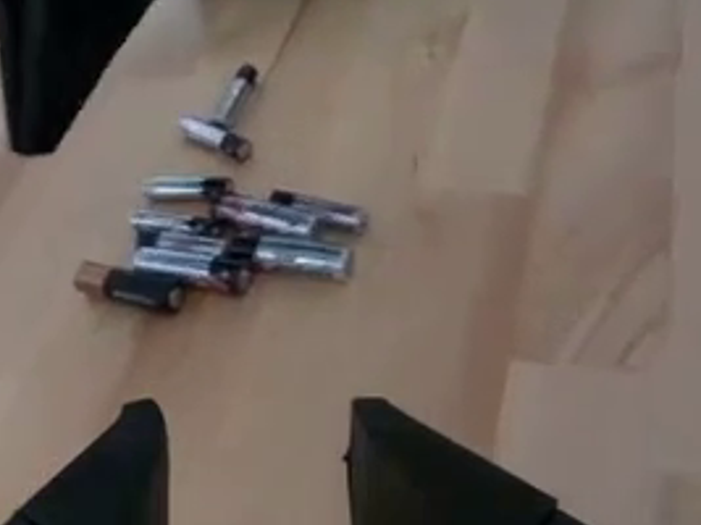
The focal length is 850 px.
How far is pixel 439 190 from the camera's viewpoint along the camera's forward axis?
1.189 feet

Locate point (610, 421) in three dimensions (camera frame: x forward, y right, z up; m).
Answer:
(0.281, 0.077, -0.049)

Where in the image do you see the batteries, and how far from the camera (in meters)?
(221, 248), 0.344 meters

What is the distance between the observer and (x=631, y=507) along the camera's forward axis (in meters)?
0.262

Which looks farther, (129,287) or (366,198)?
(366,198)

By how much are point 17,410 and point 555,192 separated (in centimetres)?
22.6

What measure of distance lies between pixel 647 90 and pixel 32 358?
27.6cm

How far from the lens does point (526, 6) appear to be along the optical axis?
43.9cm

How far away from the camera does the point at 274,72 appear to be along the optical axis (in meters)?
0.441

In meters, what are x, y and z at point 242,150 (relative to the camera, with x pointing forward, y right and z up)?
(0.394, -0.051, 0.051)

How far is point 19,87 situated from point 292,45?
0.617 ft

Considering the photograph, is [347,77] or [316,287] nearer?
[316,287]

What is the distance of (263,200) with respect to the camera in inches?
14.13

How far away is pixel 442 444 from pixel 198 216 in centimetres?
29.6

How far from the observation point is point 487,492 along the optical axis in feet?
0.266

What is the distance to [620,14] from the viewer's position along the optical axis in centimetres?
42.2

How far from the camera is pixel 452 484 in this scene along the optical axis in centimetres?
8.2

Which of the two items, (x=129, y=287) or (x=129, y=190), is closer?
(x=129, y=287)
